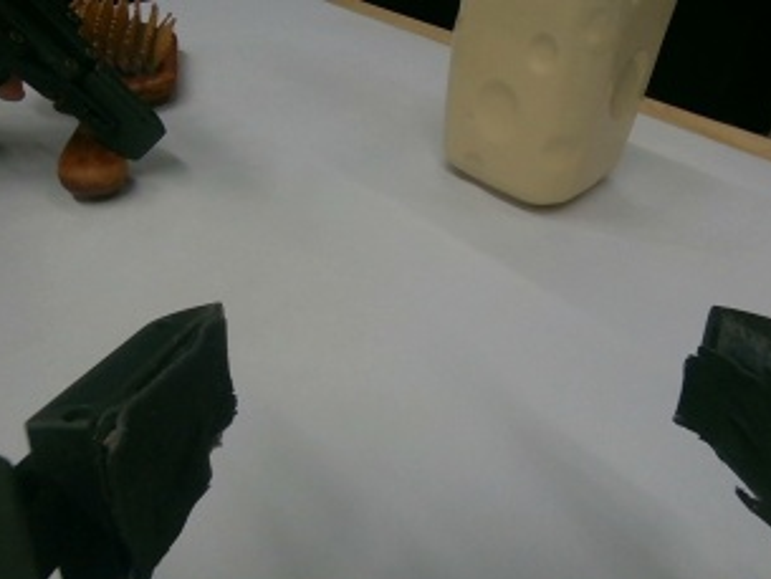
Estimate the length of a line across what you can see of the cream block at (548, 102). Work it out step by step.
Actual size ~ 9.5 cm
Opposite edges: (448, 102), (638, 102)
Apparent size = 638 - 448 = 190 px
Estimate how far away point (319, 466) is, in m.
0.168
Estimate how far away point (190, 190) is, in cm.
28.3
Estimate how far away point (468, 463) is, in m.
0.172
